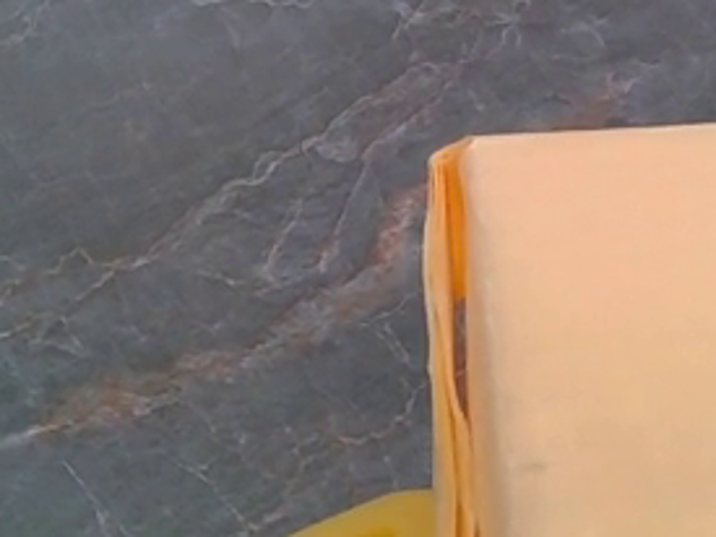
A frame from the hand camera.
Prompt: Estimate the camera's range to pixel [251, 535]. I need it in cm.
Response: About 22.4 cm.

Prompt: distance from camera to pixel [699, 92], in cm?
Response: About 27.8 cm.

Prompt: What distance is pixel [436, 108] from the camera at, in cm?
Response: About 26.8 cm.

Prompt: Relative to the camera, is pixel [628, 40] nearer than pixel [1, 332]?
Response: No.

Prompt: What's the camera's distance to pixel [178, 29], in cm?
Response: About 26.9 cm.

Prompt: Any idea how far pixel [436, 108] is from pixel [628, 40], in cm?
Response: About 6.3 cm.

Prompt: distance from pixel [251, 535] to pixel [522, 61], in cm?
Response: About 14.1 cm.

